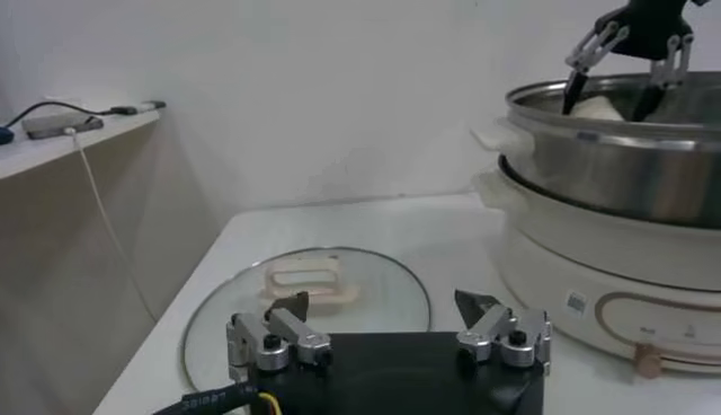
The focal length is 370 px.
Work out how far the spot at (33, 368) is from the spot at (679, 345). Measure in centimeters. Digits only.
126.8
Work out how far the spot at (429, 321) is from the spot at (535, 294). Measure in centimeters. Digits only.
11.5
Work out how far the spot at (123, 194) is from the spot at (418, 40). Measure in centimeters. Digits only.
62.6
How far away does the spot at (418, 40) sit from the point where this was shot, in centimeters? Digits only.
60.8
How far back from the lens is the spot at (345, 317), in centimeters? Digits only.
42.7
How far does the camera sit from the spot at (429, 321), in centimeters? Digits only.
40.9
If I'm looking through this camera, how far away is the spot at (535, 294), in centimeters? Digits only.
38.3
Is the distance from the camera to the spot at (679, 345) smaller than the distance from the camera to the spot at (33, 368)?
Yep
